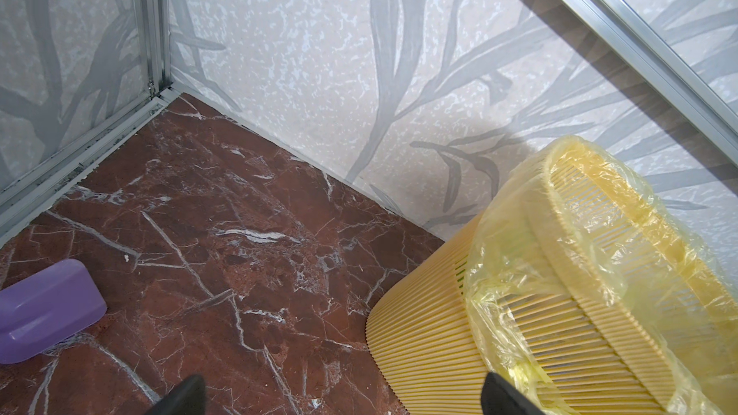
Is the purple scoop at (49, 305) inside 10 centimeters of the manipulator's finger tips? no
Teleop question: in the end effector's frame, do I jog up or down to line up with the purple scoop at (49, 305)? down
